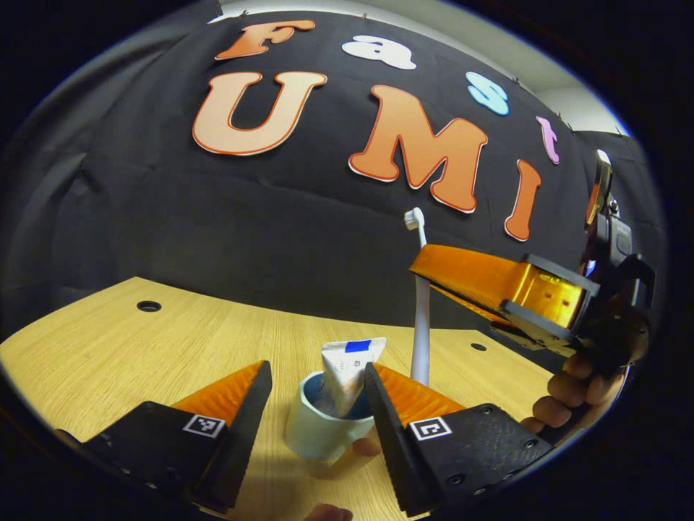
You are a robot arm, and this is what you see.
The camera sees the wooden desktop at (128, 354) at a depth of 0.18m.
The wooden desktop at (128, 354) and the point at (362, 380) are 0.30m apart.
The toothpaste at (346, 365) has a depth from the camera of 0.14m.
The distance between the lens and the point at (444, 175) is 0.53m.
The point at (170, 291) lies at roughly 0.42m from the camera.
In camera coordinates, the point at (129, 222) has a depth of 0.39m.
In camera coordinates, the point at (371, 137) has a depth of 0.47m.
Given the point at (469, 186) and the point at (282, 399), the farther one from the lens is the point at (469, 186).
